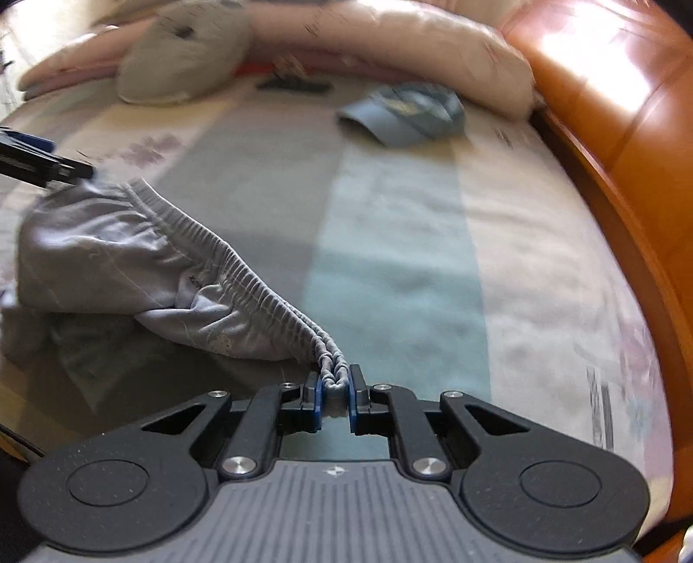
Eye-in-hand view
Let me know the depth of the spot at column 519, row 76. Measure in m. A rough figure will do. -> about 0.58 m
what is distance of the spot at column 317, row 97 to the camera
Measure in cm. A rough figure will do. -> about 56 cm
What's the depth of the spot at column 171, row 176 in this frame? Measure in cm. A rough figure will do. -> about 37 cm
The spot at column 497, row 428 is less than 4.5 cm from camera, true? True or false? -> false
